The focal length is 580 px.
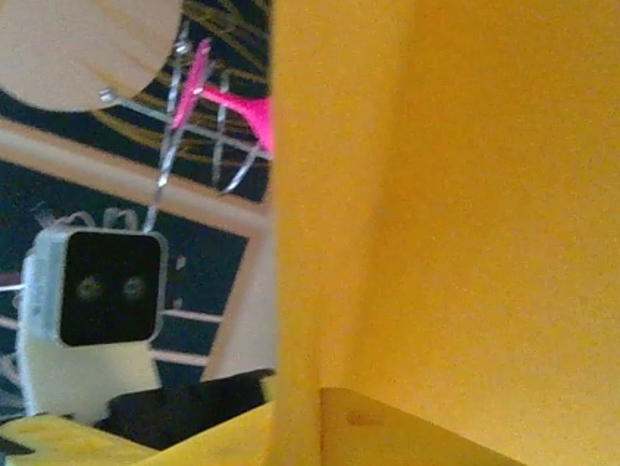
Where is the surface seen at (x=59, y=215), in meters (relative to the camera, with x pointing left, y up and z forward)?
(0.289, 0.021, 0.664)

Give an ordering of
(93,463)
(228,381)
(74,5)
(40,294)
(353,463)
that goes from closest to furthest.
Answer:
(353,463) < (93,463) < (40,294) < (228,381) < (74,5)

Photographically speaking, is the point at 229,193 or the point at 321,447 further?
the point at 229,193

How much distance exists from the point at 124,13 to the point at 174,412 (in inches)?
22.15

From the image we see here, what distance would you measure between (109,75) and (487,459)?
0.675 m

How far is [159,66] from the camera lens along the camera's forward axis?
671 millimetres

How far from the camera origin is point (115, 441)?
0.143 m

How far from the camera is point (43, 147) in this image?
65.2 cm

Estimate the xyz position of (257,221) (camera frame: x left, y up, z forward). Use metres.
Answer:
(0.065, 0.015, 0.720)

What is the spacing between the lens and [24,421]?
0.155 m

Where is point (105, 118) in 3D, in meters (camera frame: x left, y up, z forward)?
(0.237, 0.133, 0.663)

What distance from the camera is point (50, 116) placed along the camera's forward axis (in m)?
0.649

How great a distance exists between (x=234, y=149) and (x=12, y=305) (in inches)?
12.24

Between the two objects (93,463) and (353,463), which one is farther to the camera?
(93,463)

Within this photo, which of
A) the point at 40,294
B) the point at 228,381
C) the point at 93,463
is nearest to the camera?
the point at 93,463

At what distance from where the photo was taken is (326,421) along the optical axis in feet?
0.260

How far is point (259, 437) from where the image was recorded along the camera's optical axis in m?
0.076

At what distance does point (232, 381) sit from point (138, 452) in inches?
4.18

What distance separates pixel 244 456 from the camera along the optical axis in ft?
0.238

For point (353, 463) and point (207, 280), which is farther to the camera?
point (207, 280)

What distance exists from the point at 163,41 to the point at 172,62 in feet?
0.084

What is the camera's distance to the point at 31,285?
0.679 ft

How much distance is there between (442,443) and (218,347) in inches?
26.64
